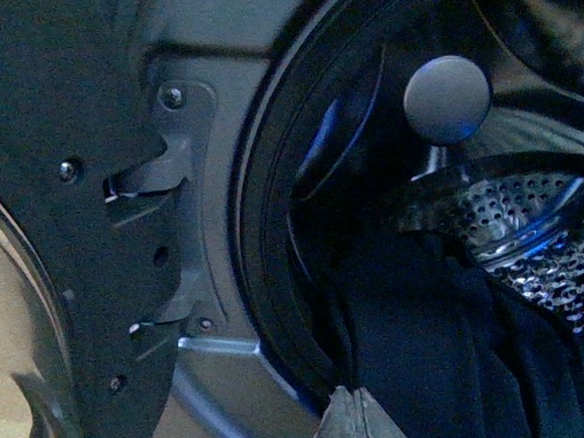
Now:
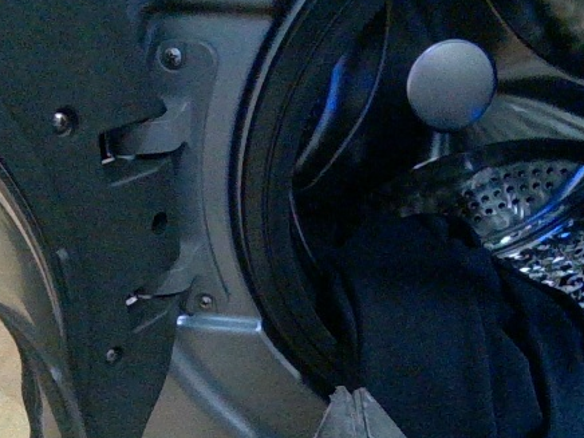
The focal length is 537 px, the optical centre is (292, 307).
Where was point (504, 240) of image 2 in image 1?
[500, 250]
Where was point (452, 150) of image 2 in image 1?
[448, 163]
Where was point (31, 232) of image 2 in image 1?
[39, 275]
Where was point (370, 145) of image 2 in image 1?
[367, 157]
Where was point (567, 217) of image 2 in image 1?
[561, 228]
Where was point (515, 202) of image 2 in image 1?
[510, 213]
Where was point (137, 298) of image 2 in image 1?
[139, 325]
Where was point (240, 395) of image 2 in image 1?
[239, 413]
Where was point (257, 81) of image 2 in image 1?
[255, 119]
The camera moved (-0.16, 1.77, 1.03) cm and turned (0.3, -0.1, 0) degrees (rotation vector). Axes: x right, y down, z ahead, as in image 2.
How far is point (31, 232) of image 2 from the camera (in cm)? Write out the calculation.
Same point in image 1: (39, 275)
Lens distortion: small
With the camera's turn undone = (39, 275) rotated by (-0.3, 0.1, 0) degrees = (40, 278)
Shift in y = 278 - 232 = 46 px
Pixels from centre = 278 - 307 = -29 px
Depth = (focal length * move down - pixels from centre * move ahead) / shift = (537 * 1.77 - (-29) * 1.03) / 46 = (950.49 - (-29.87)) / 46 = 980.36 / 46 = 21.3 cm
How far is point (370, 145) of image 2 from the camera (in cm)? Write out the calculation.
Same point in image 1: (367, 157)
Lens distortion: small
With the camera's turn undone = (367, 157) rotated by (-0.3, 0.1, 0) degrees = (368, 160)
Shift in y = 160 - 145 = 15 px
Pixels from centre = 160 - 307 = -147 px
Depth = (focal length * move down - pixels from centre * move ahead) / shift = (537 * 1.77 - (-147) * 1.03) / 15 = (950.49 - (-151.41)) / 15 = 1101.9 / 15 = 73.5 cm
